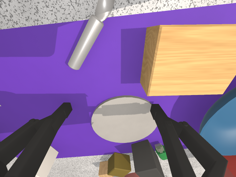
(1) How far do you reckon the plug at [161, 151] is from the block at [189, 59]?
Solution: 165 mm
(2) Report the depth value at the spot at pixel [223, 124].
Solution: 142 mm
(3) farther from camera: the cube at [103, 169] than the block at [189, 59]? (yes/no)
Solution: Yes
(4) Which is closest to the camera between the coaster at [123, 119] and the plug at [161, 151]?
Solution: The coaster
